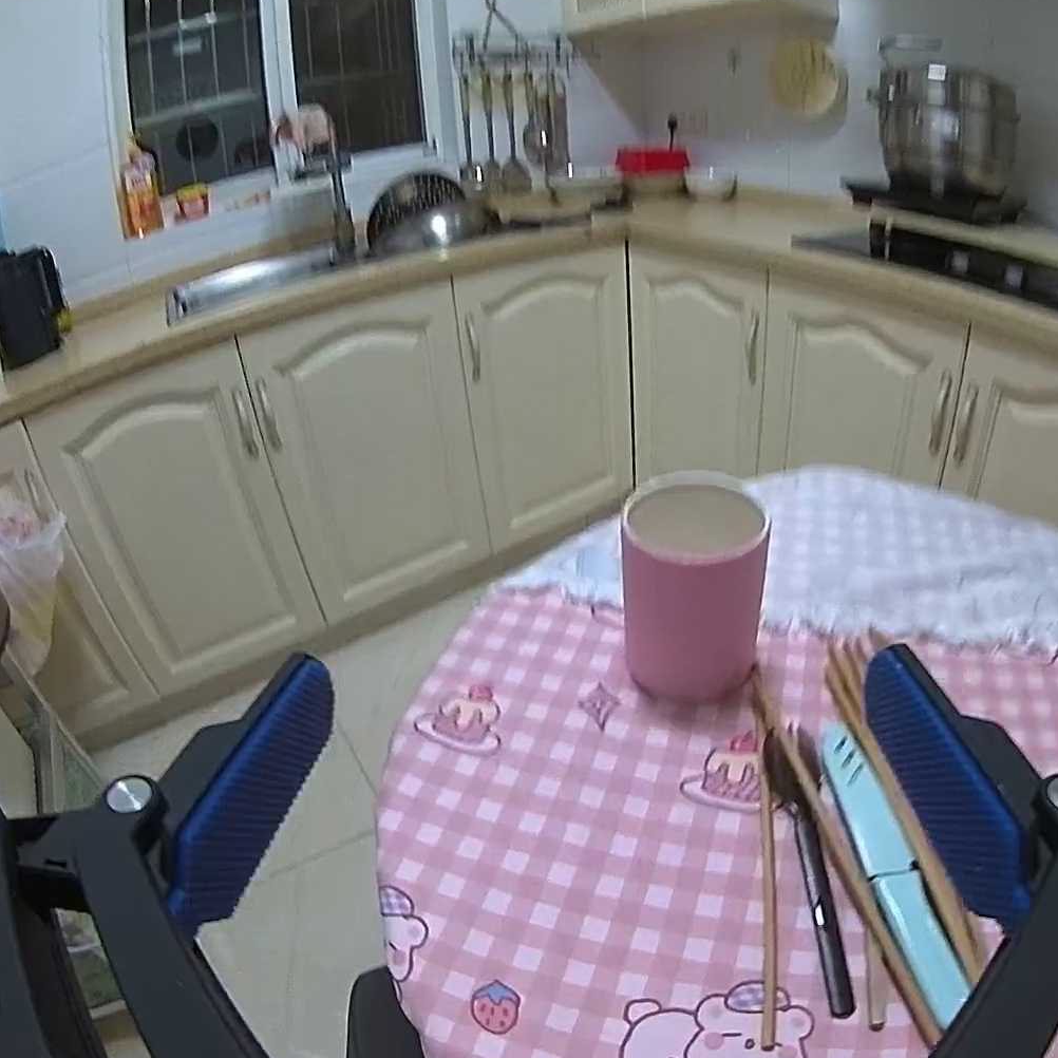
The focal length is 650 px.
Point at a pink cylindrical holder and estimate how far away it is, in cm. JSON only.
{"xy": [693, 597], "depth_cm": 32.4}
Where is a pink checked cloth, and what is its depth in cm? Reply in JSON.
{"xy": [591, 830], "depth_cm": 29.4}
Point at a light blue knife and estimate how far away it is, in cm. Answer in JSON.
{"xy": [893, 876], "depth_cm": 24.0}
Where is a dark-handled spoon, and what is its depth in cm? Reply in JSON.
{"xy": [813, 876], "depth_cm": 25.7}
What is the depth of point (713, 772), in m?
0.32
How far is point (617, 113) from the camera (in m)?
1.87
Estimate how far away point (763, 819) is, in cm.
29.0
